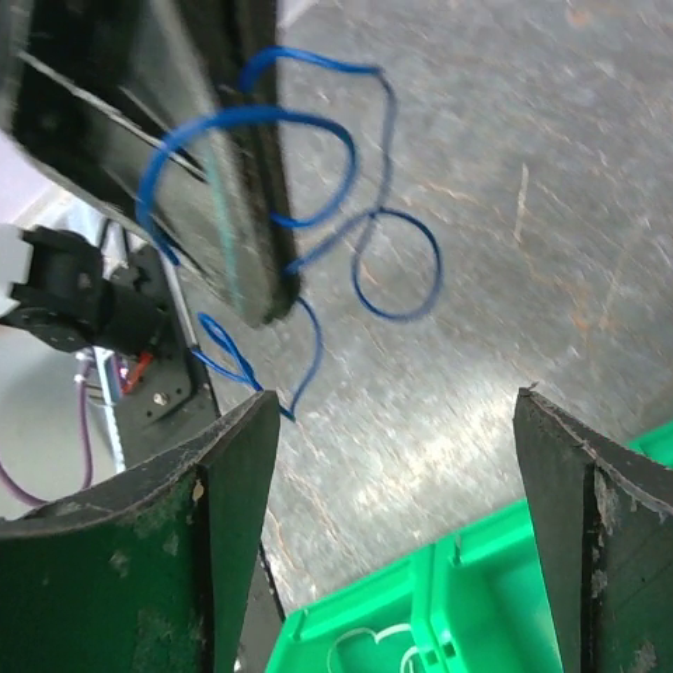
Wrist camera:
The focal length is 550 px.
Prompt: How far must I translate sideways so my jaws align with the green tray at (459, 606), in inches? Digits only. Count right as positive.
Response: 1.3

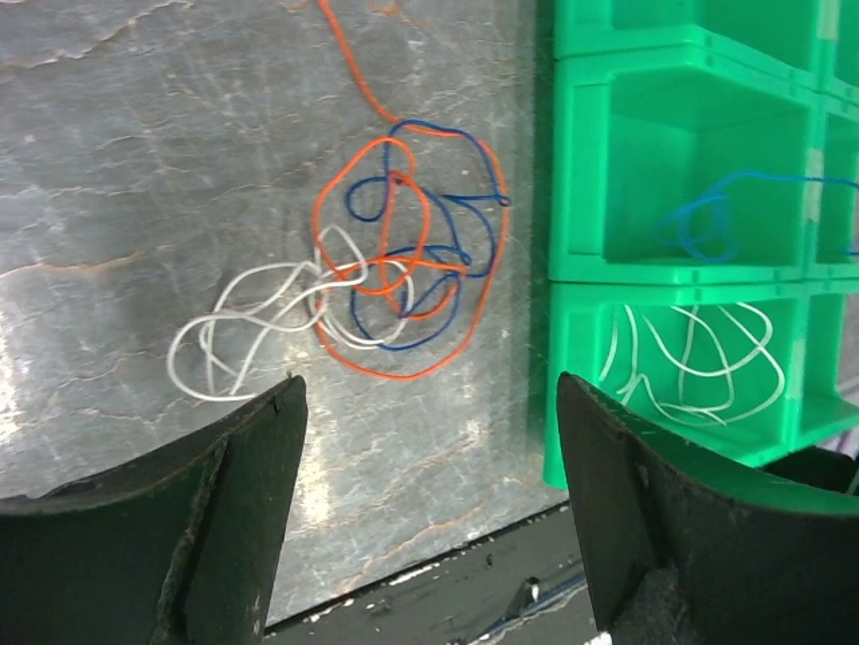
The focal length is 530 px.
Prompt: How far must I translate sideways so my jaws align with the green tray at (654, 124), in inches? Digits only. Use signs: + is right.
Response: 6.1

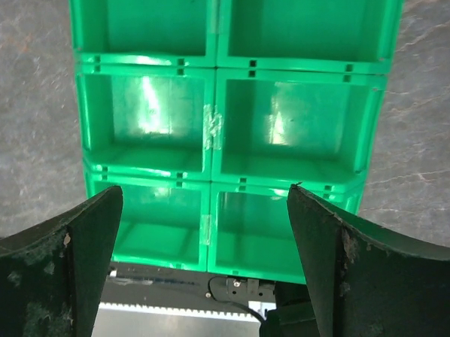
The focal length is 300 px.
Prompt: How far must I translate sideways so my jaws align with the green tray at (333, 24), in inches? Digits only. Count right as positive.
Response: 5.8

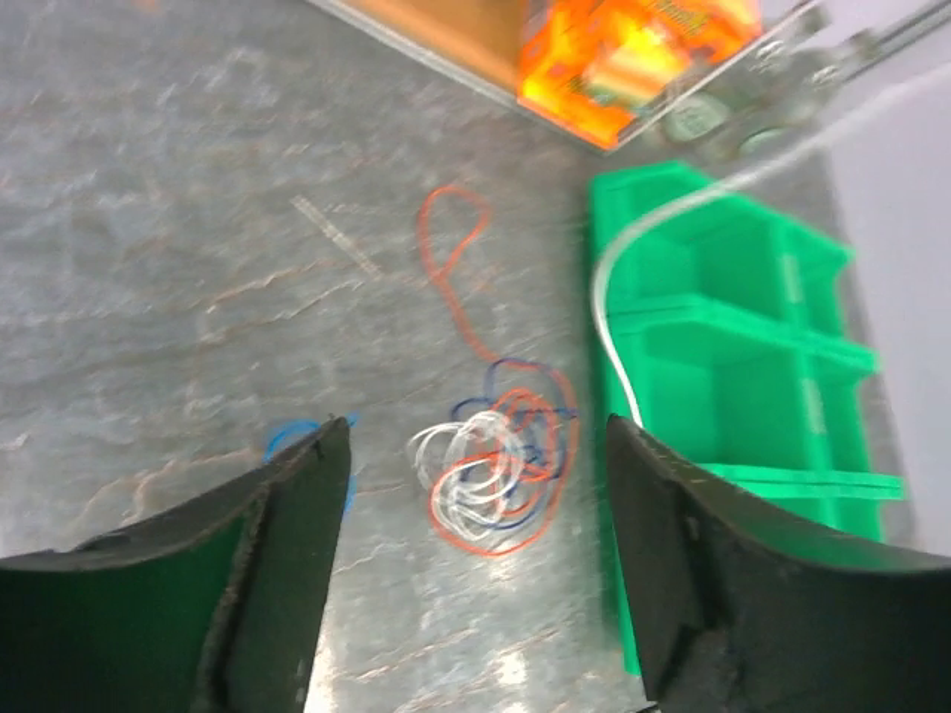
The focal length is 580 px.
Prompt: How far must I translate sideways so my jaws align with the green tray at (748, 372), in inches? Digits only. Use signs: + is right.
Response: 9.3

